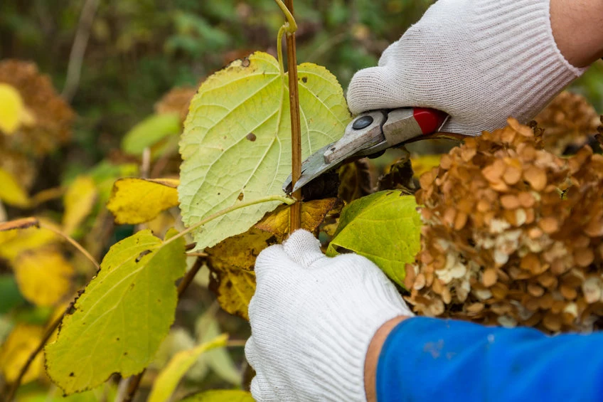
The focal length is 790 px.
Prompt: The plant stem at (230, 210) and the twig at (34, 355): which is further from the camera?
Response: My answer is the twig.

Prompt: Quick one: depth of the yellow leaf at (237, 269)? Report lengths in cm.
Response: Roughly 56.6cm.

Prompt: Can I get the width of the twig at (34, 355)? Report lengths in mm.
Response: Somewhere near 4mm.

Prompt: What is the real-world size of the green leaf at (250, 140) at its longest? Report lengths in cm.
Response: My estimate is 13.4cm.

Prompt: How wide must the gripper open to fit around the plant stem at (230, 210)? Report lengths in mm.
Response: My estimate is 3mm.

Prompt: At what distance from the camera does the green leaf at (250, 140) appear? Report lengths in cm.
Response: It's 52.8cm away.

